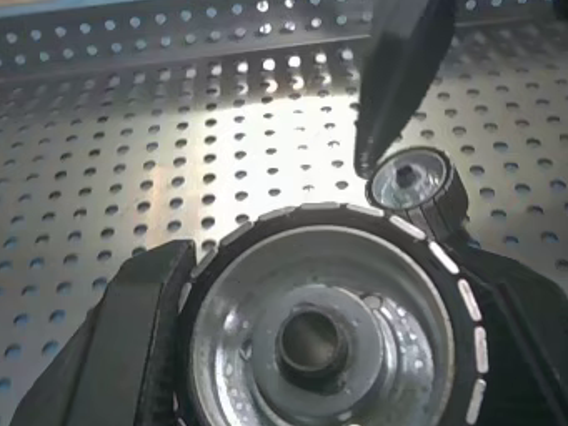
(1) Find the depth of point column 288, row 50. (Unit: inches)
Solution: The depth is 15.0in.
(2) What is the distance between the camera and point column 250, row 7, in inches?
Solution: Approximately 15.2in.
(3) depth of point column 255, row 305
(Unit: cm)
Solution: 8.8cm.
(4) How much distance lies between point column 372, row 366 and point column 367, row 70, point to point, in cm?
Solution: Straight line: 10.2cm.
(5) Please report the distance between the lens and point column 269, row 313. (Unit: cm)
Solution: It's about 8.4cm away.
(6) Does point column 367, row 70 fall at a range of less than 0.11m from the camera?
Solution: Nope
